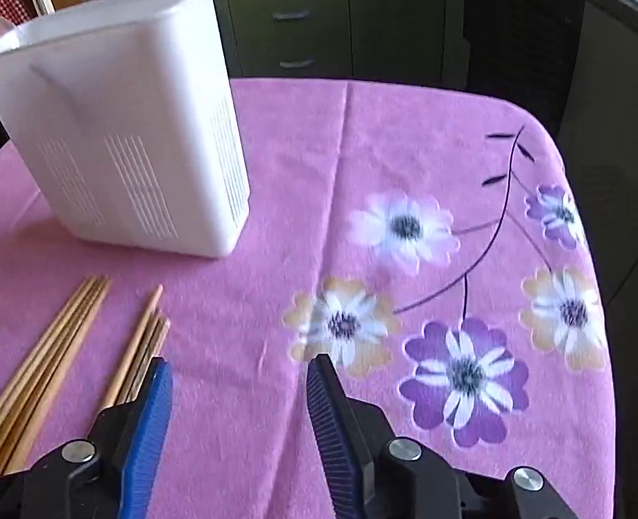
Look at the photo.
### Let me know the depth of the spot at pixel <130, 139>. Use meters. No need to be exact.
roughly 0.20 meters

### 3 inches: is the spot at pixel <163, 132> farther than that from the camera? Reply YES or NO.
YES

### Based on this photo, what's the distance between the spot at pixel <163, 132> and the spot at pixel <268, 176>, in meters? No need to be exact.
roughly 0.13 meters

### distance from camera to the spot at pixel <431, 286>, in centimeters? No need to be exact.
roughly 25 centimeters

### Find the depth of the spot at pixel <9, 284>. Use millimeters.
roughly 256 millimeters

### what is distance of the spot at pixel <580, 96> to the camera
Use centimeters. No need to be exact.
roughly 80 centimeters

